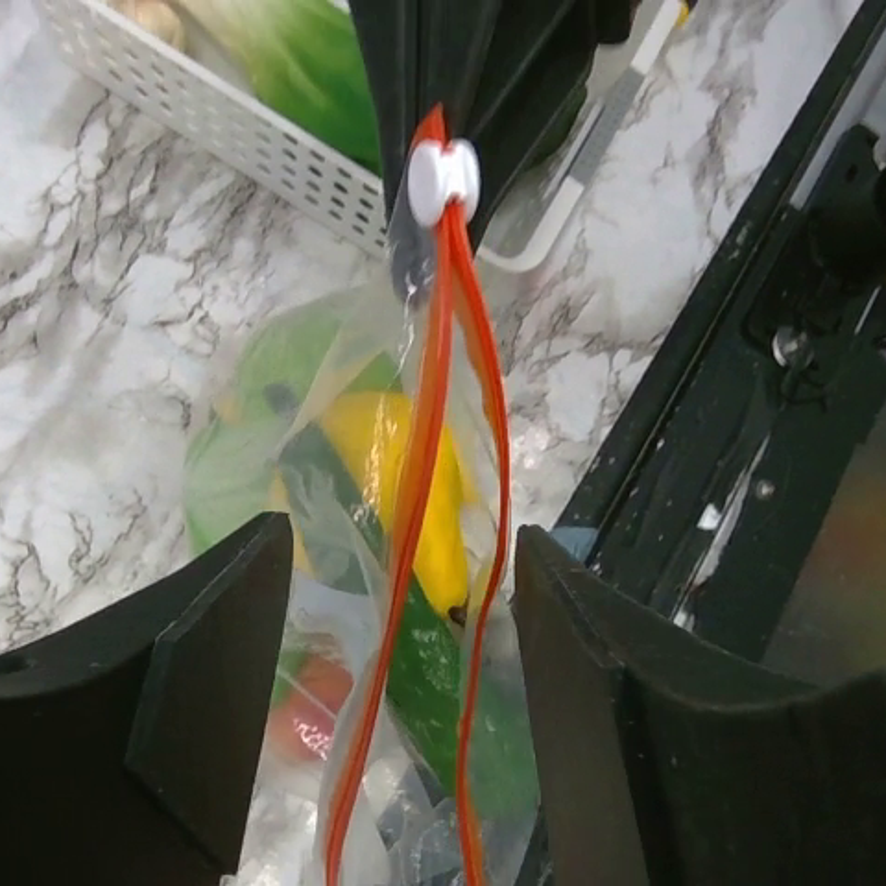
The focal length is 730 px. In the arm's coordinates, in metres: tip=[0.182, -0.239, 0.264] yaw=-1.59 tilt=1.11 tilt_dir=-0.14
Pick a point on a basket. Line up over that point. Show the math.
Basket: pixel (203, 102)
Going straight down, the gripper lands at: (306, 584)
Gap right in the image ≈ -0.063 m
Gap up in the image ≈ 0.230 m
Image right, in the arm's axes = (cos(yaw), sin(yaw)) = (cos(-1.59), sin(-1.59)) = (-0.019, -1.000)
Image up, in the arm's axes = (-sin(yaw), cos(yaw)) = (1.000, -0.019)
Move = gap right × image right + gap up × image up = -0.063 × (-0.019, -1.000) + 0.230 × (1.000, -0.019) = (0.231, 0.059) m
New position = tip + move = (0.182, -0.239) + (0.231, 0.059) = (0.413, -0.180) m
Distance to move = √(0.231² + 0.059²) = 0.238 m
Lined up before moving (within 0.02 m)? 0.238 ≥ 0.02, so no
